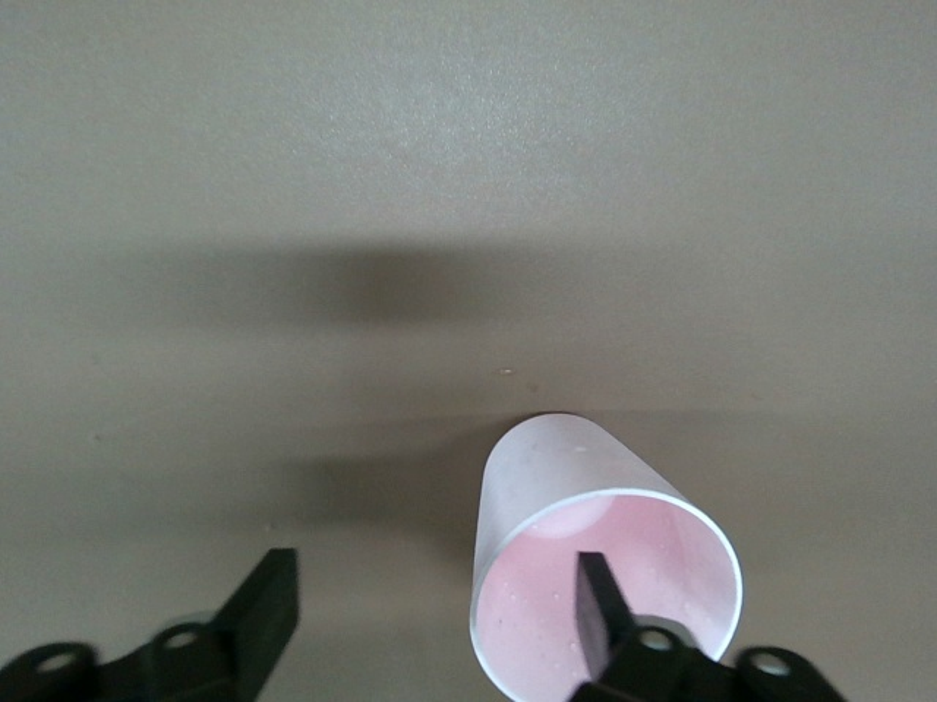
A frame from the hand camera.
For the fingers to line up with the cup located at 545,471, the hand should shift 3.1 centimeters to the right.
